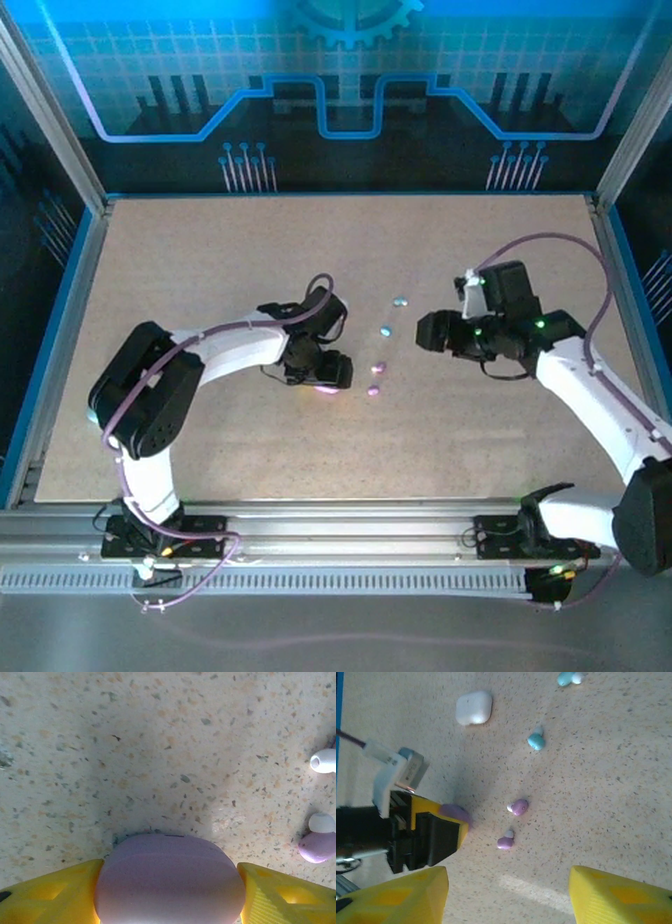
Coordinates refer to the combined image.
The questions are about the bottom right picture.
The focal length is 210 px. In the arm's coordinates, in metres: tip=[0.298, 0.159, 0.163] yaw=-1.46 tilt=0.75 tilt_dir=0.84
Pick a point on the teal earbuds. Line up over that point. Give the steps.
Teal earbuds: pixel (536, 741)
Where the gripper would land: (581, 840)
Gap right in the picture ~ -0.043 m
Gap up in the picture ~ 0.114 m
Picture right, in the arm's axes = (cos(yaw), sin(yaw)) = (cos(-1.46), sin(-1.46)) = (0.111, -0.994)
Picture up, in the arm's axes = (-sin(yaw), cos(yaw)) = (0.994, 0.111)
Move = gap right * picture right + gap up * picture up = -0.043 * (0.111, -0.994) + 0.114 * (0.994, 0.111) = (0.109, 0.055) m
Goal = tip + move = (0.298, 0.159) + (0.109, 0.055) = (0.407, 0.214) m
Length of the move = sqrt(0.109**2 + 0.055**2) = 0.122 m
Lined up before the move (within 0.02 m)? 0.122 >= 0.02, so no
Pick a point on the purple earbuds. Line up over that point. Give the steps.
Purple earbuds: pixel (505, 841)
Where the gripper would land: (581, 840)
Gap right in the picture ~ -0.091 m
Gap up in the picture ~ -0.004 m
Picture right, in the arm's axes = (cos(yaw), sin(yaw)) = (cos(-1.46), sin(-1.46)) = (0.111, -0.994)
Picture up, in the arm's axes = (-sin(yaw), cos(yaw)) = (0.994, 0.111)
Move = gap right * picture right + gap up * picture up = -0.091 * (0.111, -0.994) + (-0.004) * (0.994, 0.111) = (-0.014, 0.090) m
Goal = tip + move = (0.298, 0.159) + (-0.014, 0.090) = (0.284, 0.249) m
Length of the move = sqrt((-0.014)**2 + 0.090**2) = 0.091 m
Lined up before the move (within 0.02 m)? 0.091 >= 0.02, so no
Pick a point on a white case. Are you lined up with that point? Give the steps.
White case: pixel (473, 707)
Where the gripper would land: (581, 840)
Gap right in the picture ~ -0.130 m
Gap up in the picture ~ 0.176 m
Picture right, in the arm's axes = (cos(yaw), sin(yaw)) = (cos(-1.46), sin(-1.46)) = (0.111, -0.994)
Picture up, in the arm's axes = (-sin(yaw), cos(yaw)) = (0.994, 0.111)
Move = gap right * picture right + gap up * picture up = -0.130 * (0.111, -0.994) + 0.176 * (0.994, 0.111) = (0.161, 0.149) m
Goal = tip + move = (0.298, 0.159) + (0.161, 0.149) = (0.459, 0.308) m
Length of the move = sqrt(0.161**2 + 0.149**2) = 0.219 m
Lined up (within 0.02 m)? 0.219 >= 0.02, so no
